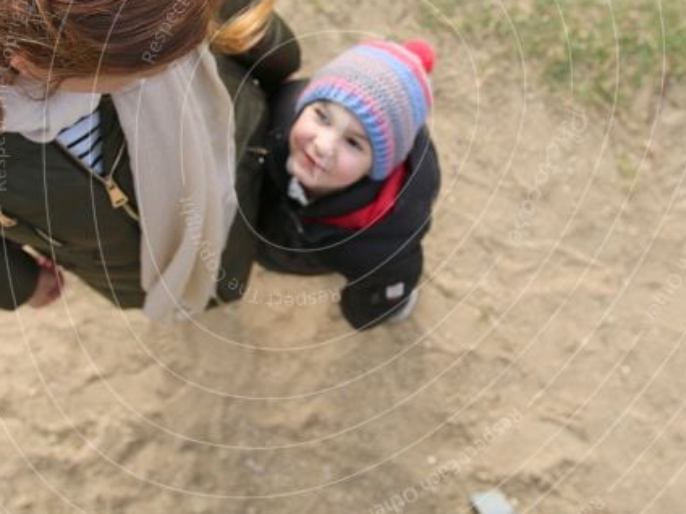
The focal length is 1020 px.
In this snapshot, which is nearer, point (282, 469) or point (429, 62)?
point (429, 62)

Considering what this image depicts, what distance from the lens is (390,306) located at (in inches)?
97.8

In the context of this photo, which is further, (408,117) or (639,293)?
(639,293)

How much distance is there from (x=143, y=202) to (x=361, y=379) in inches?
48.0

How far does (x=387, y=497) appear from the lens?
289 centimetres

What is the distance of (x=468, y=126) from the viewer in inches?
117

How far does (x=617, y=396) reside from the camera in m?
2.90

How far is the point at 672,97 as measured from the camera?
9.83 feet

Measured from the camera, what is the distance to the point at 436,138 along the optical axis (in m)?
2.97

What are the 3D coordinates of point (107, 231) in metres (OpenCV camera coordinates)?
(-0.44, -0.05, 1.93)

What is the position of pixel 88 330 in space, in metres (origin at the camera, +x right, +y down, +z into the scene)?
(-0.72, 0.21, 2.89)

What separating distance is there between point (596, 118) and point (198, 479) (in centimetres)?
154

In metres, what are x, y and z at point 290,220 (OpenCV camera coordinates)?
(-0.12, -0.08, 2.30)

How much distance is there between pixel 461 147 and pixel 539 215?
297 mm

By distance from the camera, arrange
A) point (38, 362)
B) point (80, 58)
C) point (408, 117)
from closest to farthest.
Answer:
point (80, 58), point (408, 117), point (38, 362)

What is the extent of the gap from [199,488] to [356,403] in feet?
1.61

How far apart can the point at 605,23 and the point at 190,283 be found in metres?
1.55

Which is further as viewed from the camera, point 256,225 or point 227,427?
point 227,427

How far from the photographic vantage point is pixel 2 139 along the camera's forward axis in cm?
166

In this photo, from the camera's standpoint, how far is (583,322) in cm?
293

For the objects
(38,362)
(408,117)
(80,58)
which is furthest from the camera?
(38,362)

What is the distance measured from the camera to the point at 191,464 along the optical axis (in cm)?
287

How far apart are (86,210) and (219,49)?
0.44 metres
